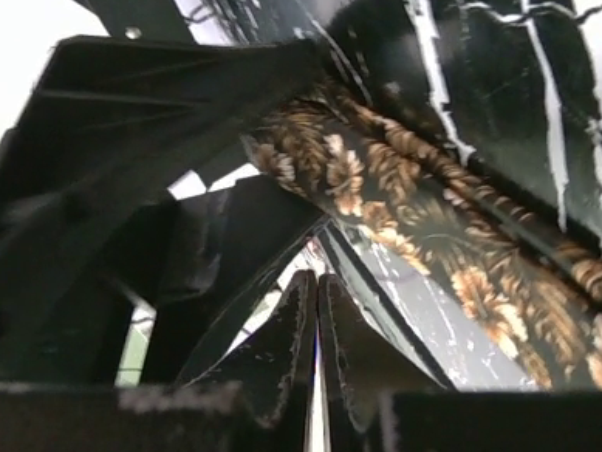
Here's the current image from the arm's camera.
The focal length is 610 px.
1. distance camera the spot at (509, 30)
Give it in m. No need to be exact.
Looks like 0.08m.
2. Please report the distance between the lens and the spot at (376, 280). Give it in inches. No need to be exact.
15in, roughly.
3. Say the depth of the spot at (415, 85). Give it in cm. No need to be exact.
The camera is 13cm from the spot at (415, 85).
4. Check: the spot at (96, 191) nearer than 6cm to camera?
No
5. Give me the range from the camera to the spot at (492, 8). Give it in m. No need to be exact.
About 0.08m.
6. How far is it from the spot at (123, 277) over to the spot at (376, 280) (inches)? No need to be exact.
Close to 8in.
